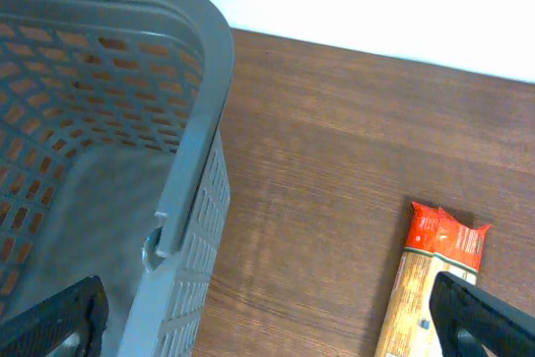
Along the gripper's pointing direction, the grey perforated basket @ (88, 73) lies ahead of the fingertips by 25.7 centimetres.
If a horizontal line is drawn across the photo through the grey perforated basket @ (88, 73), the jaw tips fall below it.
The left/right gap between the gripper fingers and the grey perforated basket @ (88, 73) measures 17.7 centimetres left.
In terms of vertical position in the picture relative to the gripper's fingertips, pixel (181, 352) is further down.
